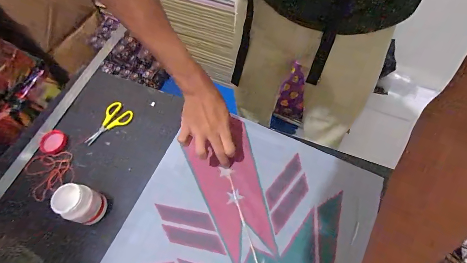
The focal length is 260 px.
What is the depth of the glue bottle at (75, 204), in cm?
46.5
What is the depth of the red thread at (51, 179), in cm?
54.5
